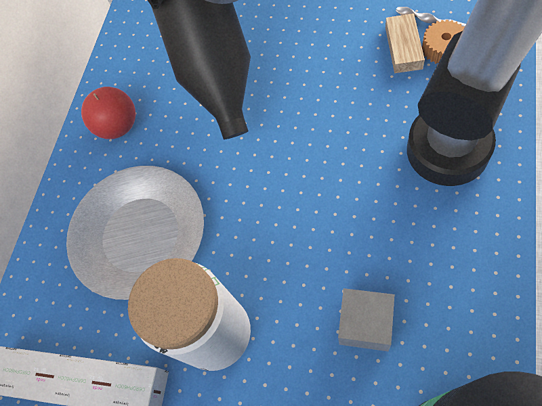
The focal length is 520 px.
In terms of distance to the camera, which is greater: the point at (366,343) or the plate at (133,228)?
the plate at (133,228)
Checking: how far is the point at (316,17) from my camera right now?
69.5 cm
Which sits closer to the camera, the point at (216,112) or the jar at (188,314), in this frame?
the jar at (188,314)
camera-to-block at (404,43) minus camera-to-point at (484,97)?
19.9 cm
The point at (521,79) farther than the point at (496,116) by?
16.2 cm
How far from the camera would you say the point at (525,328) is?
50.2 cm
